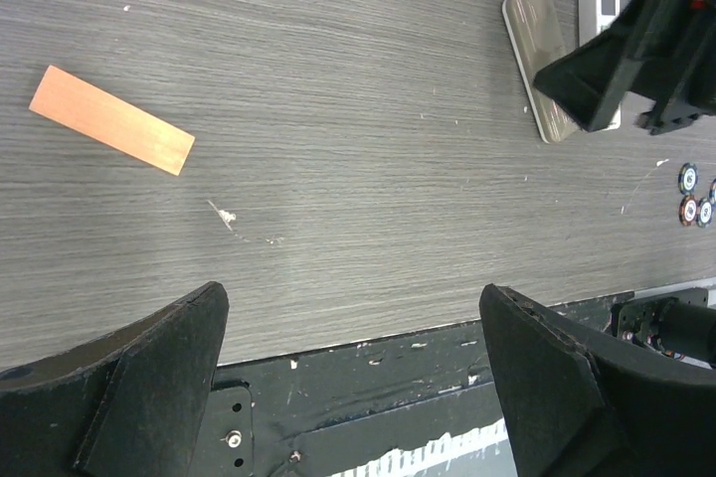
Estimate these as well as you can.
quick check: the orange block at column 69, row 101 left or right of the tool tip left
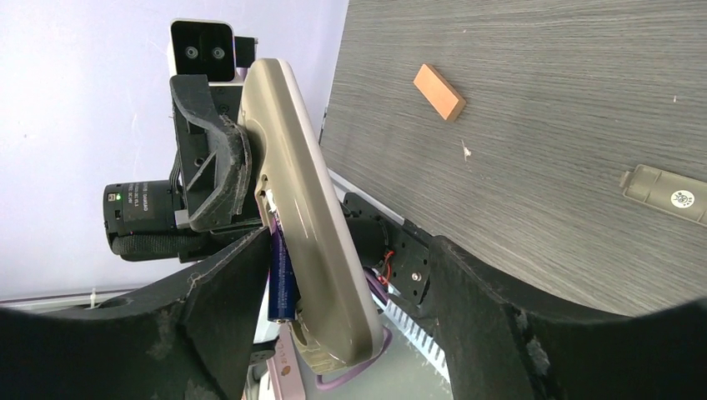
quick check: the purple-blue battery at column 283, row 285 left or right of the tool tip left
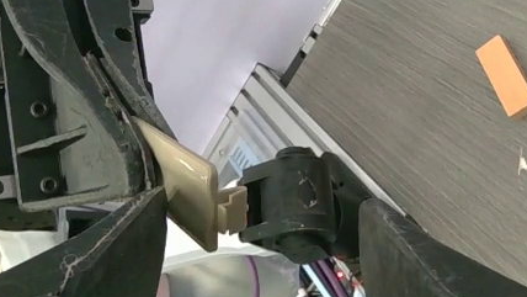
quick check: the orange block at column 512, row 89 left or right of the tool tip right
